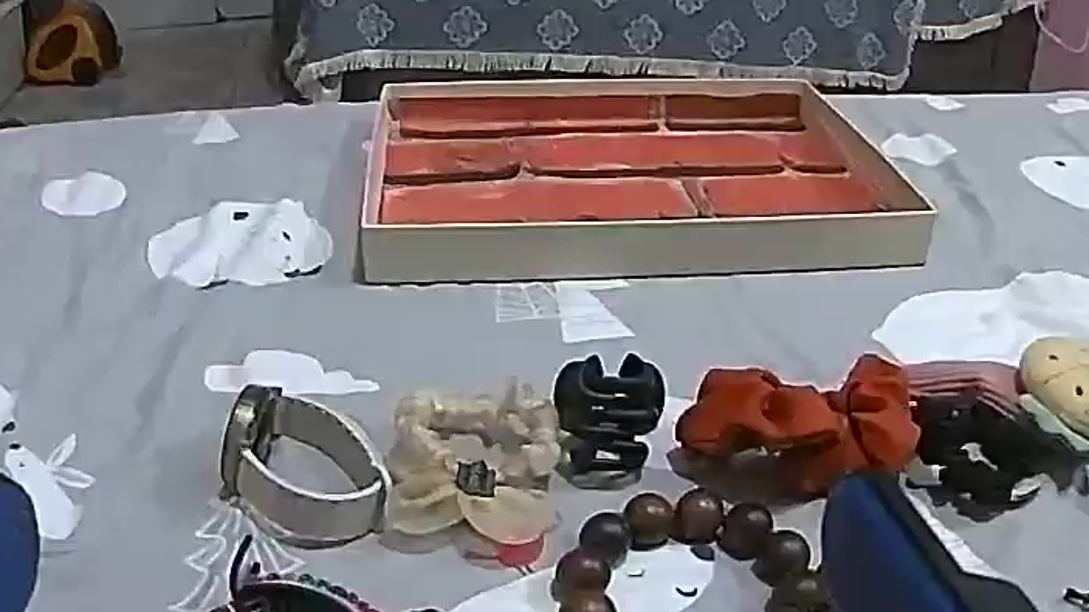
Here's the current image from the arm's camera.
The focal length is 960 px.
Q1. In a left-to-right mirrored copy of this picture, which half holds the orange scrunchie at pixel (824, 439): right or left?
A1. Left

Q2. False or true: from the camera, it is false that the beige scrunchie at pixel (437, 431) is left of the orange scrunchie at pixel (824, 439)?
A2. False

Q3. If this photo were printed on clear film and viewed from the front, would the beige scrunchie at pixel (437, 431) be on the right or left of the watch?
A3. Right

Q4. If only the right half of the picture were kept, would the watch be cropped out?
A4. Yes

